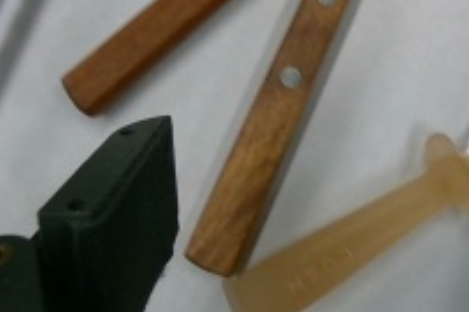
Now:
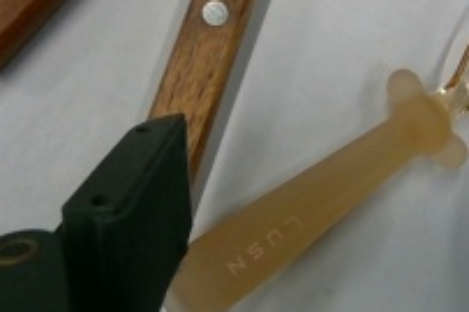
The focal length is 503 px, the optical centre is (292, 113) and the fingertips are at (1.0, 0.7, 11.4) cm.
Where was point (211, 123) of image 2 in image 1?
[278, 166]
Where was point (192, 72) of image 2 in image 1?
[268, 123]
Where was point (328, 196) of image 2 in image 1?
[372, 234]
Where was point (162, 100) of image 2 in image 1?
[242, 144]
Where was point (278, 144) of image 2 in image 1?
[331, 188]
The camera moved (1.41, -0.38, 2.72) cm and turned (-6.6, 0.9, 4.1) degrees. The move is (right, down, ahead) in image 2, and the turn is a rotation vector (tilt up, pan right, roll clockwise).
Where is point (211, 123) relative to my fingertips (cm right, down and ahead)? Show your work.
Same point in image 1: (278, 166)
Lens distortion: small
With the camera's turn undone = (278, 166) rotated by (6.6, -0.9, -4.1) degrees = (272, 109)
Parallax in x = 272 - 211 = 61 px
Pixels from centre = 272 - 292 = -20 px
Depth = (focal length · move right - pixels from centre · move ahead) / parallax = (503 · 1.41 - (-20) · 2.72) / 61 = (709.23 - (-54.4)) / 61 = 763.63 / 61 = 12.5 cm
Right of the camera = (x - centre x) · depth / focal length = (211 - 292) · 12.5 / 503 = -2.0 cm
Down from the camera = (y - centre y) · depth / focal length = (123 - 113) · 12.5 / 503 = 0.2 cm
Offset = (right, down, depth) - fingertips = (-2.0, 0.2, 12.5) - (1.0, 0.7, 11.4) = (-3.0, -0.5, 1.1) cm
Between the fingers? maybe
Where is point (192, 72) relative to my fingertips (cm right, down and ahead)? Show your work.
Same point in image 1: (268, 123)
Lens distortion: small
With the camera's turn undone = (268, 123) rotated by (6.6, -0.9, -4.1) degrees = (259, 67)
Parallax in x = 259 - 192 = 67 px
Pixels from centre = 259 - 292 = -33 px
Depth = (focal length · move right - pixels from centre · move ahead) / parallax = (503 · 1.41 - (-33) · 2.72) / 67 = (709.23 - (-89.76)) / 67 = 798.99 / 67 = 11.9 cm
Right of the camera = (x - centre x) · depth / focal length = (192 - 292) · 11.9 / 503 = -2.4 cm
Down from the camera = (y - centre y) · depth / focal length = (72 - 113) · 11.9 / 503 = -1.0 cm
Offset = (right, down, depth) - fingertips = (-2.4, -1.0, 11.9) - (1.0, 0.7, 11.4) = (-3.4, -1.7, 0.5) cm
Between the fingers? maybe
